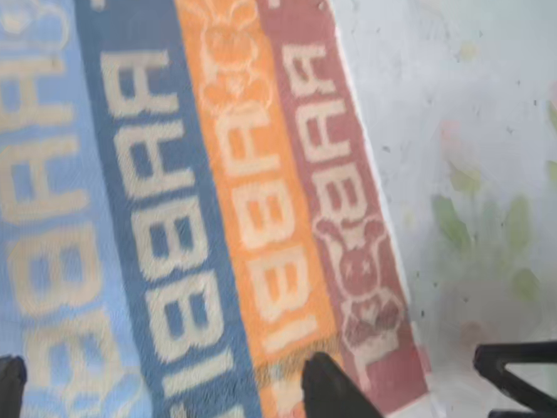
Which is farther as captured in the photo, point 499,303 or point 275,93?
point 499,303

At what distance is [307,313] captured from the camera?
27.9 cm

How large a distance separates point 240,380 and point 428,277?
0.164 metres

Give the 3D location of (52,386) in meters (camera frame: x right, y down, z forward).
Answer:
(-0.102, 0.076, 0.185)

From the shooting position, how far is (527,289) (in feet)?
1.367

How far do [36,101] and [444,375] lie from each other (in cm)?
31.3

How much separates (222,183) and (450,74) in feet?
0.810

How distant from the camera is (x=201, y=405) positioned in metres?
0.231

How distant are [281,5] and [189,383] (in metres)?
0.232

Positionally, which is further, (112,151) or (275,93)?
(275,93)

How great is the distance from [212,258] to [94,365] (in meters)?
0.080

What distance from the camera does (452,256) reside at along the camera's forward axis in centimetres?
36.7

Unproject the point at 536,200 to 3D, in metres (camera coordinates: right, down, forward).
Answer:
(0.214, -0.013, 0.445)

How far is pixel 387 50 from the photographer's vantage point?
35.4 centimetres

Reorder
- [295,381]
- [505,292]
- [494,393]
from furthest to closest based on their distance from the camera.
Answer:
[505,292] > [494,393] > [295,381]

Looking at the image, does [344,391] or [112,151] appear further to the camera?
[112,151]

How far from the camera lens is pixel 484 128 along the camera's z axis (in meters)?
0.415

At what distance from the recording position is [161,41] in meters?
0.233

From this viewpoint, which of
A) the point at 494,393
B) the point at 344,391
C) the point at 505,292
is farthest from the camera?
the point at 505,292

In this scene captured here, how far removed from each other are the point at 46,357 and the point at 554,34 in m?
0.562

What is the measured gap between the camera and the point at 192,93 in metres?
0.242

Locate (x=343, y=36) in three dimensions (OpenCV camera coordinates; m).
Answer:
(0.046, -0.122, 0.326)

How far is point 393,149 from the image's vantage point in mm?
343
